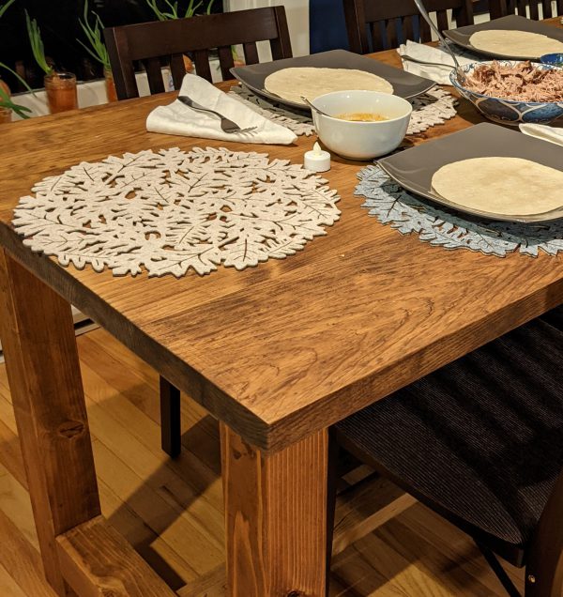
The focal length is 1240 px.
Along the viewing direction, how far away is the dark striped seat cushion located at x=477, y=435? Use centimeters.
About 154.2 cm.
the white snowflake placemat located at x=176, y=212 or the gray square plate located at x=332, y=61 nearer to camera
The white snowflake placemat.
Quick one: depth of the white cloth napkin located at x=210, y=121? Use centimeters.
About 170.3 cm.
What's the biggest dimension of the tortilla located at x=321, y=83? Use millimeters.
About 186 mm.
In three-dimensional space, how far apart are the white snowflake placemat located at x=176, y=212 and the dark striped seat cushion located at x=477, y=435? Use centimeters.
About 46.3 cm.
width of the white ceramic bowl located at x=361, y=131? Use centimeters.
About 12.1 cm.
